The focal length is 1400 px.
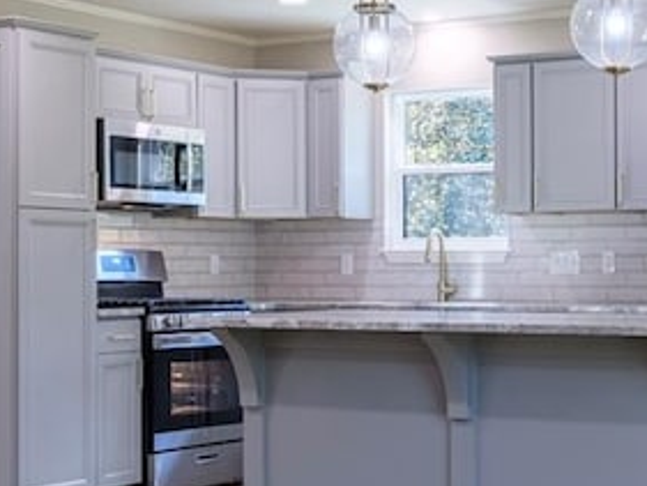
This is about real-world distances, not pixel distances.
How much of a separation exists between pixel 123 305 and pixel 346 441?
215 cm

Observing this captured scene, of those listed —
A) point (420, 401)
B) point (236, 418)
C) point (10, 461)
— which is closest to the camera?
point (420, 401)

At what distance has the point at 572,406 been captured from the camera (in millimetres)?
4587

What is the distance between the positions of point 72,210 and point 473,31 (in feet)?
8.18

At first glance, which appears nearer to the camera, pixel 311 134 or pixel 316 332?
pixel 316 332

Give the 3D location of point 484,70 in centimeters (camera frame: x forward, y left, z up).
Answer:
(772, -89, 96)

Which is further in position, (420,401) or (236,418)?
(236,418)

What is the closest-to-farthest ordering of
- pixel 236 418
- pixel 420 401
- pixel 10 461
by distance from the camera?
pixel 420 401, pixel 10 461, pixel 236 418

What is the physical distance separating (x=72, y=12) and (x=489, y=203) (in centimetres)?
242

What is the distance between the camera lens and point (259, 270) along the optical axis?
8576mm

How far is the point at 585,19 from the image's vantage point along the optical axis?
4608mm

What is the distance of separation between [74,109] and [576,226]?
2.62 m

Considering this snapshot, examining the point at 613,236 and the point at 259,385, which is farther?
the point at 613,236

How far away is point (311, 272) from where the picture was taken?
27.4 feet

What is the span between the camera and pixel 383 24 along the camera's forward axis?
5.02 metres

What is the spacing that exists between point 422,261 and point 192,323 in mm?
1433

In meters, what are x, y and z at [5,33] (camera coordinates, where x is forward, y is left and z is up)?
(6.39, 1.39, 0.92)

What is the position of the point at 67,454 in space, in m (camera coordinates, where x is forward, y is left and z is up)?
(6.56, 1.16, -0.97)

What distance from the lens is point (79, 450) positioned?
661 cm

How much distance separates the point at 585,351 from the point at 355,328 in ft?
2.52

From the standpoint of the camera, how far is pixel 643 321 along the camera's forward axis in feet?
14.5

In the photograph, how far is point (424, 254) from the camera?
310 inches

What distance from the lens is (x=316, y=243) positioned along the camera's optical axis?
8342mm
